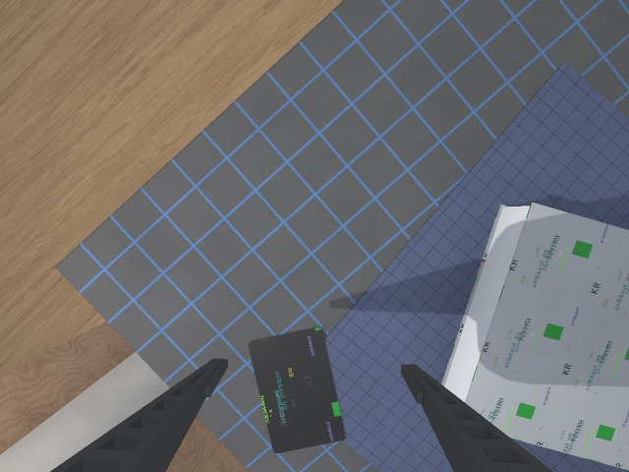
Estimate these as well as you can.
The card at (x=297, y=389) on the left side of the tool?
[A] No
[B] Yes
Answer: B
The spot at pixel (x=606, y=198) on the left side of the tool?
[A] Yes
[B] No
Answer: B
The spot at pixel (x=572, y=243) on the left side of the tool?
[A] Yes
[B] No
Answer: B
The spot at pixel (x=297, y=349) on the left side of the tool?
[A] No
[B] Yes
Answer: B
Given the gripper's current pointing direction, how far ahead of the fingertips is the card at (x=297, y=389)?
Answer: 3 inches
